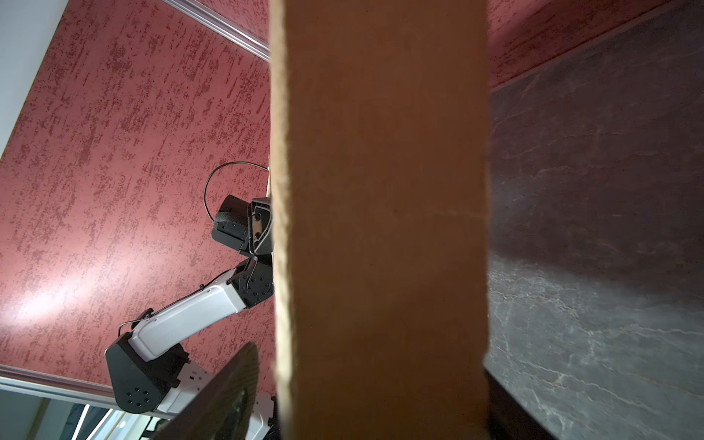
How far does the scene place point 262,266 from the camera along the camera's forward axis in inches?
15.20

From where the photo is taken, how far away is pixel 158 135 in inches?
26.56

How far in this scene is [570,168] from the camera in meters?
0.285

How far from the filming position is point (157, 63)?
2.159 feet

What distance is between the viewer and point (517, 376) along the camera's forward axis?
257 mm

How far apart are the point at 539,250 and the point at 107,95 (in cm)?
96.8

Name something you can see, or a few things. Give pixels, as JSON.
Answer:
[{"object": "cardboard strip", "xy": [380, 228]}]

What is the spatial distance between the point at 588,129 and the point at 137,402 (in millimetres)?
719

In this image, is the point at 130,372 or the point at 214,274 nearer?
the point at 130,372

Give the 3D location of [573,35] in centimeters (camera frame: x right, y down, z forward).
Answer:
(31.9, -23.6, 34.6)

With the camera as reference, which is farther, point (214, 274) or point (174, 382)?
point (214, 274)

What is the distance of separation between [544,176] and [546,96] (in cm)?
12.7

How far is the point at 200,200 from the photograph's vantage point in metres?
0.718

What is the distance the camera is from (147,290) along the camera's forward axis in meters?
0.698

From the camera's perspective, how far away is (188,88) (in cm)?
68.4

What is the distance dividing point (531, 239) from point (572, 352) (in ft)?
0.381

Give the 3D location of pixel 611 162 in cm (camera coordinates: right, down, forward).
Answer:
(26.8, -5.0, 25.0)
